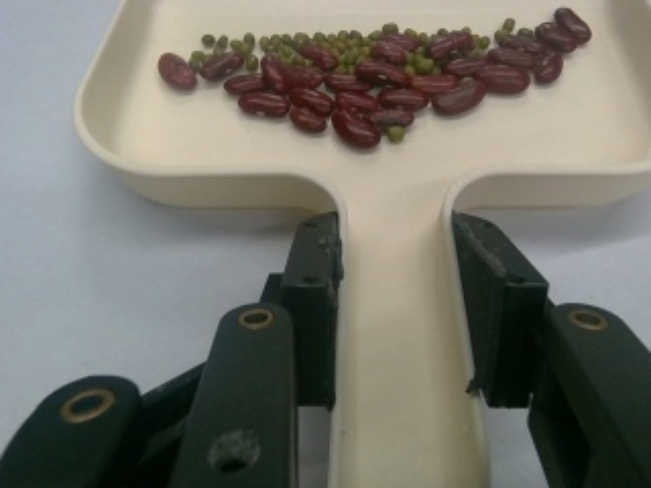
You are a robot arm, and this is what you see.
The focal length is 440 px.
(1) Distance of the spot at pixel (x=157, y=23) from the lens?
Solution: About 0.167 m from the camera.
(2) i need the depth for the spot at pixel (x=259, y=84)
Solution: Somewhere near 0.141 m.
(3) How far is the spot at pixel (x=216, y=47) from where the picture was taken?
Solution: That's 0.158 m.
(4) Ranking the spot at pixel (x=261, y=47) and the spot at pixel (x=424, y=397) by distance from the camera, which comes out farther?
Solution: The spot at pixel (x=261, y=47) is further away.
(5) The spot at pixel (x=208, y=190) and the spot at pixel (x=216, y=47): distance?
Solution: 0.080 m
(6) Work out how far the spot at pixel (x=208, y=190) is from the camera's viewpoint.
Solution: Roughly 0.103 m from the viewpoint.
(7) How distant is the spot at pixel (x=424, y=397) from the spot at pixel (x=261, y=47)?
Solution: Just about 0.129 m.
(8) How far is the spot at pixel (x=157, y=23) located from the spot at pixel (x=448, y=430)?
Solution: Roughly 0.168 m in a straight line.
